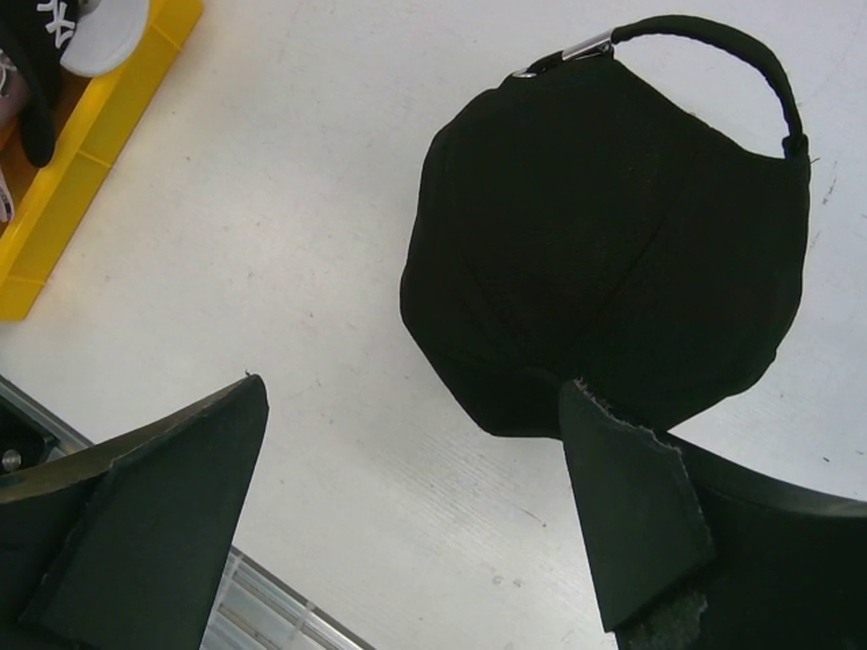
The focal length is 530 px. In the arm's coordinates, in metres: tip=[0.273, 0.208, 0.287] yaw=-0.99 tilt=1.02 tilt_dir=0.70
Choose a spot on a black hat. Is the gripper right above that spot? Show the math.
Black hat: pixel (606, 244)
Spot straight below the gripper: (455, 393)
Offset right in the image ≈ 0.057 m
Offset up in the image ≈ 0.046 m
Image right, in the arm's axes = (cos(yaw), sin(yaw)) = (cos(-0.99), sin(-0.99)) = (0.549, -0.836)
Image up, in the arm's axes = (-sin(yaw), cos(yaw)) = (0.836, 0.549)
Move = offset right · image right + offset up · image up = 0.057 · (0.549, -0.836) + 0.046 · (0.836, 0.549) = (0.070, -0.022) m
Goal = tip + move = (0.273, 0.208) + (0.070, -0.022) = (0.343, 0.186) m
Length of the move = √(0.070² + (-0.022)²) = 0.073 m
Lined up (within 0.02 m)? 0.073 ≥ 0.02, so no
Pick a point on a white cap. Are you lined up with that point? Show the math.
White cap: pixel (110, 33)
Spot straight below the gripper: (455, 393)
Offset right in the image ≈ -0.293 m
Offset up in the image ≈ 0.286 m
Image right, in the arm's axes = (cos(yaw), sin(yaw)) = (cos(-0.99), sin(-0.99)) = (0.549, -0.836)
Image up, in the arm's axes = (-sin(yaw), cos(yaw)) = (0.836, 0.549)
Move = offset right · image right + offset up · image up = -0.293 · (0.549, -0.836) + 0.286 · (0.836, 0.549) = (0.078, 0.402) m
Goal = tip + move = (0.273, 0.208) + (0.078, 0.402) = (0.351, 0.610) m
Length of the move = √(0.078² + 0.402²) = 0.409 m
Lined up (within 0.02 m)? 0.409 ≥ 0.02, so no
